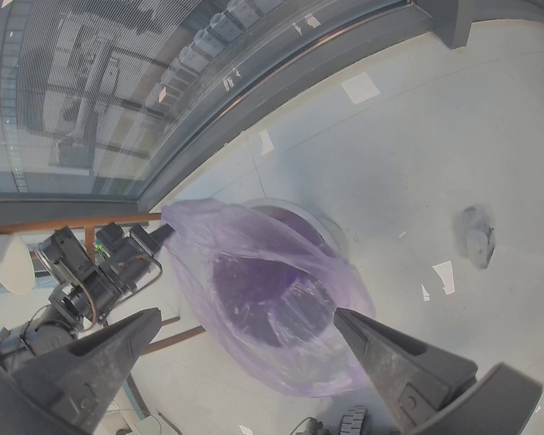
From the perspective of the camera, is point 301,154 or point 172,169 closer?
point 301,154

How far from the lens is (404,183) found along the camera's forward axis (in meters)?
0.349

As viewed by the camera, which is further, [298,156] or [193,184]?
[193,184]

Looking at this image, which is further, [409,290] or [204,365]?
[204,365]

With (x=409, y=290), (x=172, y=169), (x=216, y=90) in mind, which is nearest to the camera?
(x=409, y=290)

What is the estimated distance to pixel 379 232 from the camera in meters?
0.377

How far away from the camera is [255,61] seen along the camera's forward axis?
0.407 meters

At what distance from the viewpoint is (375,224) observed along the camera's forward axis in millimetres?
381

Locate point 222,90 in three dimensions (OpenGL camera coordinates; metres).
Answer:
(-0.138, 0.388, -0.477)

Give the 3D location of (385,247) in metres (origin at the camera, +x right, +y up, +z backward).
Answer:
(0.251, -0.064, -0.371)

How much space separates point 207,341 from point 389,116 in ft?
3.296

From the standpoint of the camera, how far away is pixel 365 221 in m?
0.392

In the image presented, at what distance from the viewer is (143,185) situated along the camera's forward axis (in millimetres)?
771

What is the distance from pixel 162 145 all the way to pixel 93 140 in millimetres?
259

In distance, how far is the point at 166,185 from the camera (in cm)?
70.2

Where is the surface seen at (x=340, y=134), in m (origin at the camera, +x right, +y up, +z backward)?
(0.167, 0.195, -0.410)

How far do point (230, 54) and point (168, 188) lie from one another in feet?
1.898

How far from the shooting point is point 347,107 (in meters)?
0.396

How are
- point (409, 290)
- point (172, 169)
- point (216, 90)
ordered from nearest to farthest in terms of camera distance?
point (409, 290), point (216, 90), point (172, 169)

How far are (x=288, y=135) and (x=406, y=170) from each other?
0.300 meters

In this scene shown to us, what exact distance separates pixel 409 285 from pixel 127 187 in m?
1.126

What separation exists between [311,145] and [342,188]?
130 millimetres

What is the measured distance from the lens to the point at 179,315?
0.756 m
